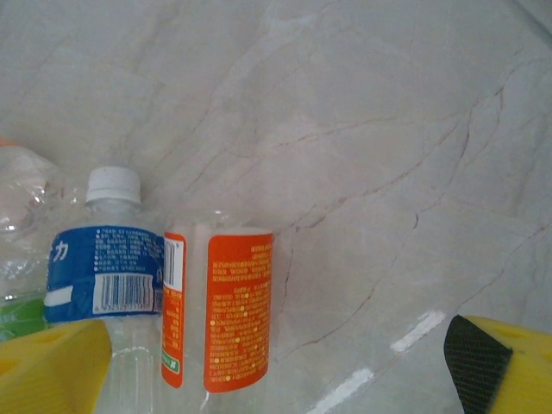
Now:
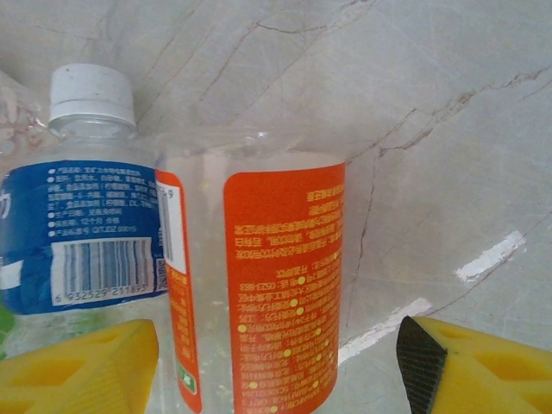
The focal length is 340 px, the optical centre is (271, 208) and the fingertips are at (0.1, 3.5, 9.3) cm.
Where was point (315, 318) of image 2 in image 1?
[254, 320]
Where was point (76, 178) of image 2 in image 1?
[113, 236]
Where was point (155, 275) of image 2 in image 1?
[154, 300]
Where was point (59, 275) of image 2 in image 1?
[98, 294]
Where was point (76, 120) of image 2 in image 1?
[104, 201]
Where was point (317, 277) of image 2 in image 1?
[255, 295]
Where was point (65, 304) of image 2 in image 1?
[101, 312]
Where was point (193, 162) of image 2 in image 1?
[191, 229]
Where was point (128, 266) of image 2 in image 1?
[140, 292]
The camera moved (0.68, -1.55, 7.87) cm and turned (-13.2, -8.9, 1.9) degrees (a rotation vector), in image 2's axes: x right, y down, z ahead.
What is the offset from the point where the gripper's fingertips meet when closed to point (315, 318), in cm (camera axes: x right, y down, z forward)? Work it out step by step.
Match in image 1: (254, 320)
Lens distortion: small
Corrected for the turn = (254, 320) rotated by (13.2, 8.9, -1.9) degrees = (309, 238)
Disparity in y = 238 - 318 = -80 px
Pixels from centre = 238 - 208 = 30 px
Depth = (focal length · move down - pixels from centre · move ahead) / disparity = (340 · (-1.55) - 30 · 7.87) / (-80) = (-527 - 236.1) / (-80) = -763.1 / (-80) = 9.5 cm
Right of the camera = (x - centre x) · depth / focal length = (315 - 271) · 9.5 / 340 = 1.2 cm
Down from the camera = (y - centre y) · depth / focal length = (318 - 208) · 9.5 / 340 = 3.1 cm
Offset = (right, down, depth) - fingertips = (1.2, 3.1, 9.5) - (0.1, 3.5, 9.3) = (1.1, -0.4, 0.2) cm
Between the fingers? yes
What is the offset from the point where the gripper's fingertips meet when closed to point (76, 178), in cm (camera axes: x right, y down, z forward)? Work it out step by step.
Match in image 1: (113, 236)
Lens distortion: small
Corrected for the turn = (113, 236) rotated by (13.2, 8.9, -1.9) degrees = (172, 162)
Disparity in x = 172 - 76 = 96 px
Pixels from centre = 172 - 271 = -99 px
Depth = (focal length · move right - pixels from centre · move ahead) / disparity = (340 · 0.68 - (-99) · 7.87) / 96 = (231.2 - (-779.13)) / 96 = 1010.33 / 96 = 10.5 cm
Right of the camera = (x - centre x) · depth / focal length = (76 - 271) · 10.5 / 340 = -6.0 cm
Down from the camera = (y - centre y) · depth / focal length = (178 - 208) · 10.5 / 340 = -0.9 cm
Offset = (right, down, depth) - fingertips = (-6.0, -0.9, 10.5) - (0.1, 3.5, 9.3) = (-6.1, -4.4, 1.2) cm
Between the fingers? no
